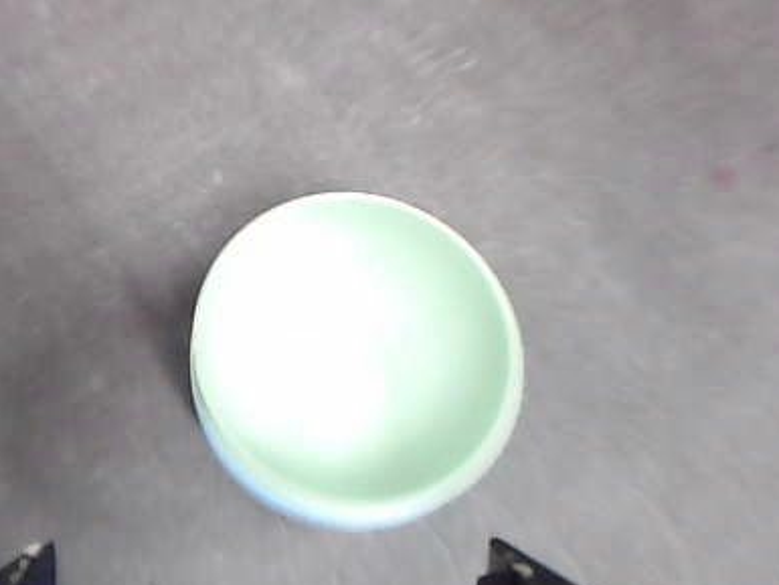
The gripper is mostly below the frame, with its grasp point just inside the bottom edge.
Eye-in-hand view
In the gripper's forward direction, the gap from the tips to the pale green bowl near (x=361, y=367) measures 13 inches.
From the hand's current position, the pale green bowl is to the right.
